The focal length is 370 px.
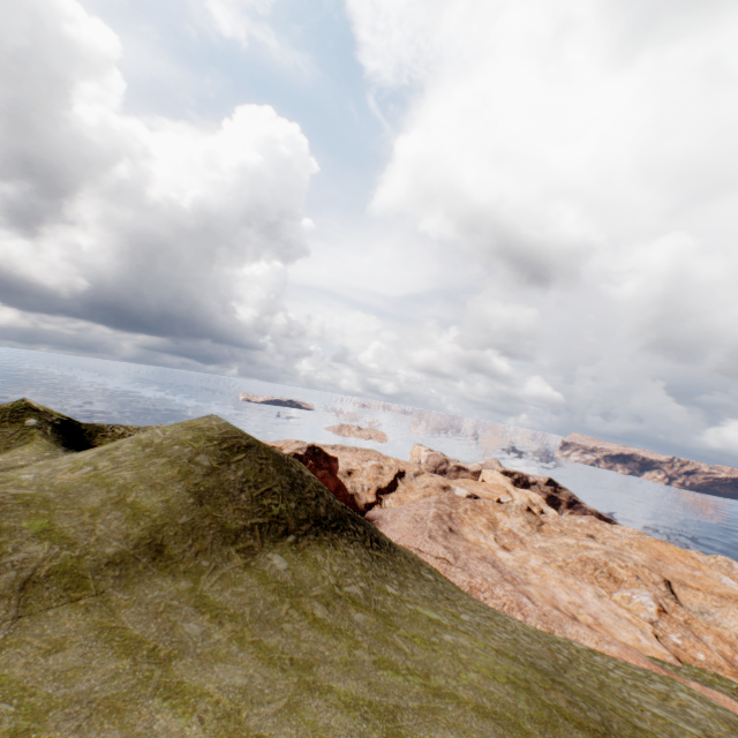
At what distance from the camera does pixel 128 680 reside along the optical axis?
9828 millimetres

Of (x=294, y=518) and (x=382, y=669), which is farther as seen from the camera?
(x=294, y=518)

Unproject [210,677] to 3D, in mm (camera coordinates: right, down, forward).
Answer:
(-4518, 8790, 10516)

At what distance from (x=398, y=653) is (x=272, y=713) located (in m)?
6.24

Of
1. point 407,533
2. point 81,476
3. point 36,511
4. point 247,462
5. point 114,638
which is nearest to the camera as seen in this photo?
point 114,638

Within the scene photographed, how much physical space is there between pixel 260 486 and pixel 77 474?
916 centimetres

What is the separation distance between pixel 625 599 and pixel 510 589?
12472 mm

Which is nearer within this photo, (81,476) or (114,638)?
(114,638)

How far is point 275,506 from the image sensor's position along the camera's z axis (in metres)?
21.3

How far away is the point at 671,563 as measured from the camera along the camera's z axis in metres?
44.8

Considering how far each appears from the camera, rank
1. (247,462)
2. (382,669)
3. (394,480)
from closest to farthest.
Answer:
1. (382,669)
2. (247,462)
3. (394,480)

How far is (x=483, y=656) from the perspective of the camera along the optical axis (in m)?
15.6

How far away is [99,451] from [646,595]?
145 feet

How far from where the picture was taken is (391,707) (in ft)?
35.4

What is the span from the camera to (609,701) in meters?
15.9

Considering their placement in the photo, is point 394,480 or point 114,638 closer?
point 114,638

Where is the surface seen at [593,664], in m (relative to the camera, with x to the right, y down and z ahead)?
(12.60, 16.62, 20.73)

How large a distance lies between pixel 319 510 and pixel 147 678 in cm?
1425

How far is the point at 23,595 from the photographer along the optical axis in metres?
11.7

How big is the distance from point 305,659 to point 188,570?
613 cm

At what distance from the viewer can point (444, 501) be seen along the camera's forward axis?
5175cm

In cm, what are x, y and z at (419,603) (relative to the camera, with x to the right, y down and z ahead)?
(274, 1280, 2012)

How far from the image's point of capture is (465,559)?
34.2m
